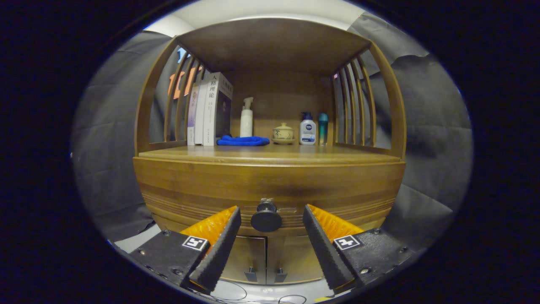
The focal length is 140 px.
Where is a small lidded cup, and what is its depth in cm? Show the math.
Location: (283, 132)
Edges: (272, 133), (294, 133)
Apparent size = 294 - 272 = 22 px
Actual size ≈ 7.5 cm
Distance = focal length * actual size / apparent size = 140 * 7.5 / 22 = 47.7 cm
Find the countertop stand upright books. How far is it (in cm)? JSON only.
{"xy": [210, 109], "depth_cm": 35.0}
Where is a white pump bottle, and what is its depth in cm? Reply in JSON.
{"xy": [246, 118], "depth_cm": 47.4}
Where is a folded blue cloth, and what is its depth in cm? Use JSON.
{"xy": [243, 140], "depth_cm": 38.5}
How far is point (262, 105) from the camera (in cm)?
51.2
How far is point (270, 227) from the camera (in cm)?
13.4
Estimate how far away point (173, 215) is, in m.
0.177
